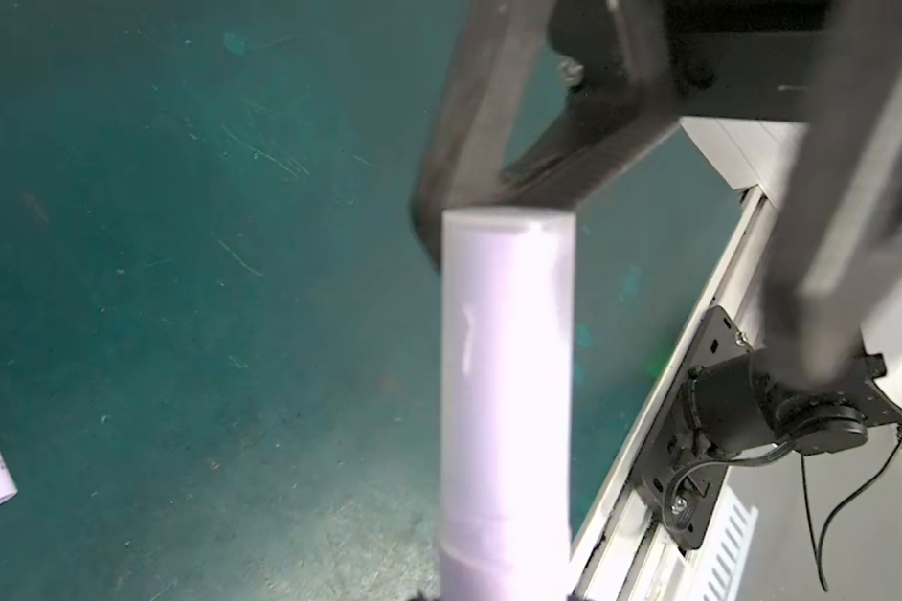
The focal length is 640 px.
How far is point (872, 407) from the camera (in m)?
0.399
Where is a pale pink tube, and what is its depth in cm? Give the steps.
Position in the image: (507, 250)
Opposite edges: (439, 533), (569, 535)
Apparent size = √((569 - 439)² + (535 - 533)²) = 130 px
Actual size ≈ 1.6 cm
Distance = focal length · actual size / apparent size = 640 · 1.6 / 130 = 7.9 cm
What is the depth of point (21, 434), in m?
0.245
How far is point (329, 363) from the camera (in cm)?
33.2
